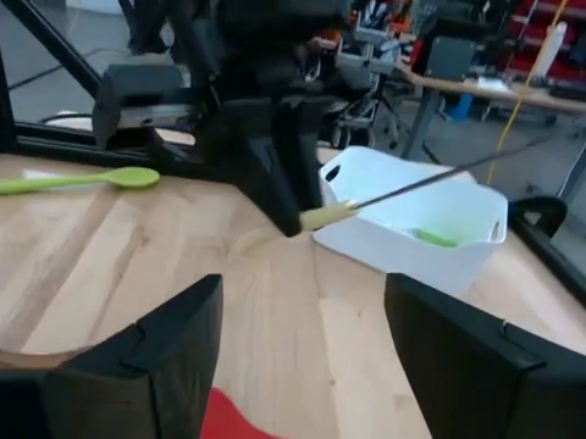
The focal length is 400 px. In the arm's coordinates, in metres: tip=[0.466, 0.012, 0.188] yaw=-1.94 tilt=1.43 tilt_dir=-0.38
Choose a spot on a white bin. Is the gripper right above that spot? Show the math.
White bin: at (455, 209)
Where the gripper would land: below the picture
Offset right in the picture ≈ 0.239 m
Offset up in the picture ≈ 0.347 m
Picture right, in the arm's axes = (cos(yaw), sin(yaw)) = (cos(-1.94), sin(-1.94)) = (-0.361, -0.933)
Picture up, in the arm's axes = (-sin(yaw), cos(yaw)) = (0.933, -0.361)
Move = offset right × picture right + offset up × picture up = 0.239 × (-0.361, -0.933) + 0.347 × (0.933, -0.361) = (0.237, -0.348) m
Goal = tip + move = (0.466, 0.012) + (0.237, -0.348) = (0.703, -0.336) m
Length of the move = √(0.237² + (-0.348)²) = 0.421 m
Lined up (within 0.02 m)? 0.421 ≥ 0.02, so no
